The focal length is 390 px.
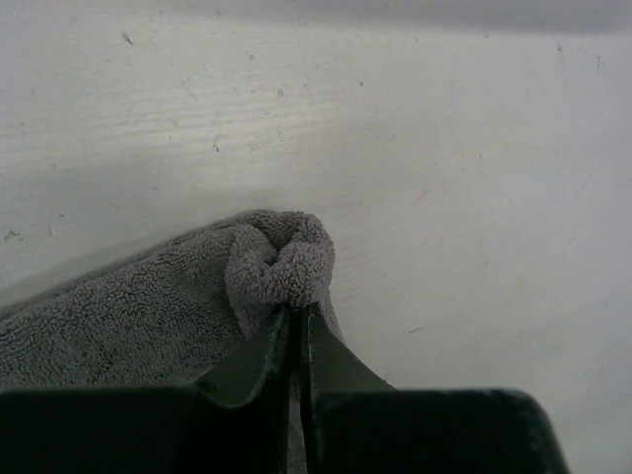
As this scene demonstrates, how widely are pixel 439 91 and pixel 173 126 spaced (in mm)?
145

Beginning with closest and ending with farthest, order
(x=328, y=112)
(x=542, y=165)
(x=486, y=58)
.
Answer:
(x=328, y=112)
(x=486, y=58)
(x=542, y=165)

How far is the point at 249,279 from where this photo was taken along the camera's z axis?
0.468 ft

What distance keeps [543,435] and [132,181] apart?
0.552 ft

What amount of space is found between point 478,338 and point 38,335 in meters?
0.248

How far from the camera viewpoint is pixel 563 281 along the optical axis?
0.290 m

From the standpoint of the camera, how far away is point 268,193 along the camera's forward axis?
0.617 ft

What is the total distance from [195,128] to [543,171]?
0.228 meters

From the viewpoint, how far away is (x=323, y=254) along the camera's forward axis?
14.7 centimetres

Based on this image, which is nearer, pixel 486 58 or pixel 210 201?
pixel 210 201

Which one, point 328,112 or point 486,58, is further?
point 486,58

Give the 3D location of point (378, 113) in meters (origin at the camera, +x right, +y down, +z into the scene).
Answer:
(0.033, -0.065, 0.205)

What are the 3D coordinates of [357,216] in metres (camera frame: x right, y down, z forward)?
(0.022, -0.011, 0.209)

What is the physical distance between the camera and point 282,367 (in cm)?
8.3

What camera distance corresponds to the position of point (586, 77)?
265 millimetres

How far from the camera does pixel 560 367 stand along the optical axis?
1.003 ft

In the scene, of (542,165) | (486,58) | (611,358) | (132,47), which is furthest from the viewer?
(611,358)

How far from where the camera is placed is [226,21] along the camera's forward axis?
0.168m

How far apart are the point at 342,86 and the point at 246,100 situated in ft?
0.163

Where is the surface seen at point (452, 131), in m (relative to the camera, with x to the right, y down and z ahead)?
(0.080, -0.062, 0.226)

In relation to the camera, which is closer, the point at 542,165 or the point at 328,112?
the point at 328,112

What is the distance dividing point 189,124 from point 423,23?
13.7 centimetres

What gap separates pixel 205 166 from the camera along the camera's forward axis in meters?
0.174
